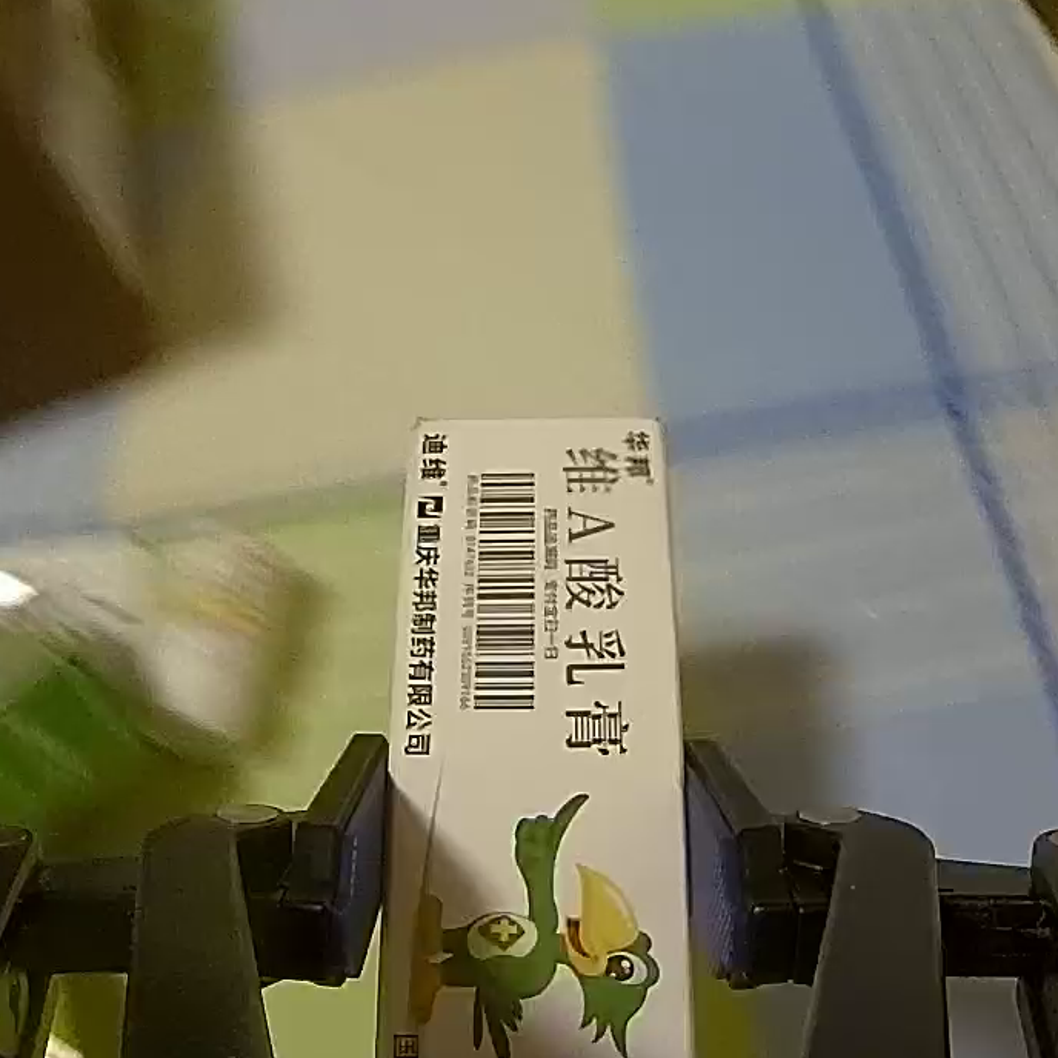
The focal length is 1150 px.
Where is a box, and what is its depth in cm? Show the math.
Location: (538, 866)
Edges: (391, 754), (680, 750)
Span in pixels = sqrt((680 - 391)**2 + (754 - 750)**2) = 289 px
Real span ~ 3.3 cm
Distance from the camera = focal length * real span / span in pixels = 1150 * 3.3 / 289 = 13.1 cm
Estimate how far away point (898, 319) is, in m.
0.29
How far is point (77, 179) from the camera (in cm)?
28.0
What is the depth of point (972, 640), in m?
0.23
